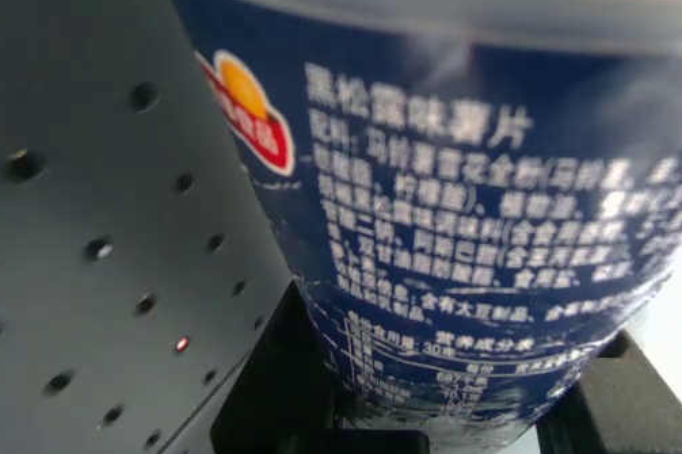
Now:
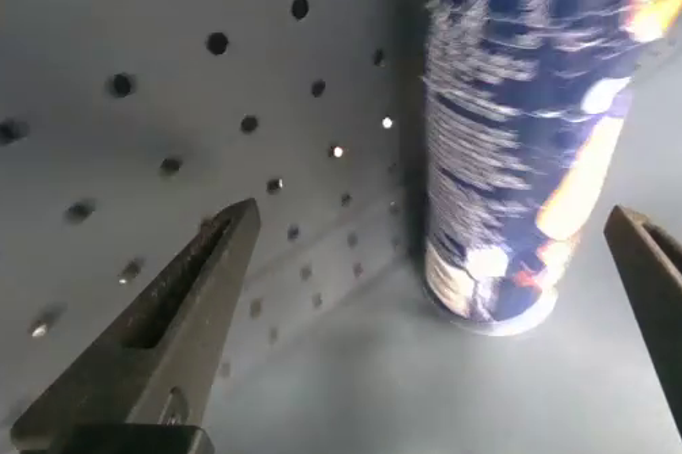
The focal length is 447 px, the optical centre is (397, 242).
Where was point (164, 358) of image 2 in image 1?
on the gripper
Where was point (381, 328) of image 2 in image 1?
out of view
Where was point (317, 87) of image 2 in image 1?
[144, 309]
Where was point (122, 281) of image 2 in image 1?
out of view
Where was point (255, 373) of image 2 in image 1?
out of view
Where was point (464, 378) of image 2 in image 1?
out of view
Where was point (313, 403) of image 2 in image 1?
out of view
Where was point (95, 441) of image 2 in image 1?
on the gripper
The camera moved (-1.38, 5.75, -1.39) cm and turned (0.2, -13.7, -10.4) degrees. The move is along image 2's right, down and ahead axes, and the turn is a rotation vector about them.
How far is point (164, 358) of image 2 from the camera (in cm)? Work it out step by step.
Same point in image 1: it moves with the camera, so can't triangulate
Depth by eye ≈ 7.8 cm
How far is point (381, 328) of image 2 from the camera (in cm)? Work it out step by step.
Same point in image 1: out of view, so can't triangulate
Depth by eye ≈ 20.9 cm
